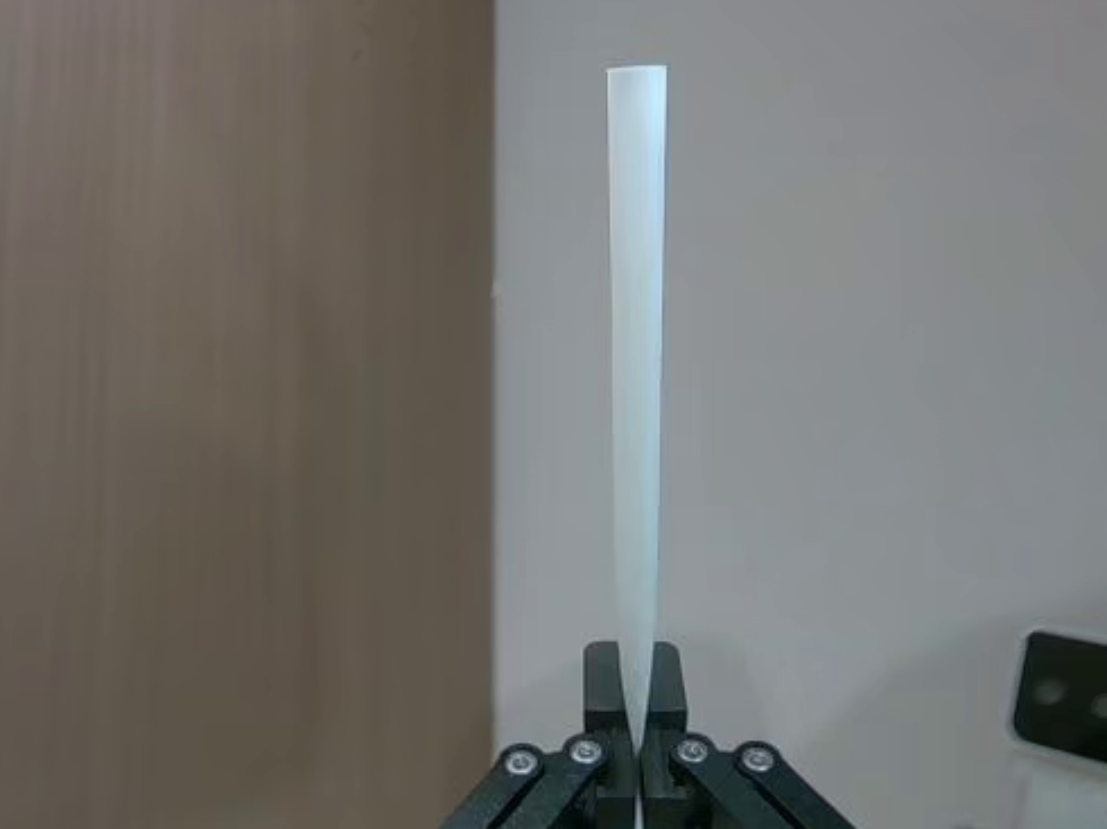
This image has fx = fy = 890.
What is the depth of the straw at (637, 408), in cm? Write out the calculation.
True size ≈ 11.7 cm
Opposite edges: (637, 66), (637, 757)
Size in pixels = 757 - 66 = 691 px
Depth = focal length × true size / size in pixels = 890 × 11.7 / 691 = 15.1 cm
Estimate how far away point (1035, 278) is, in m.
0.57
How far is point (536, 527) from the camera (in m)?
0.78
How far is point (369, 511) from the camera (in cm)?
73.4
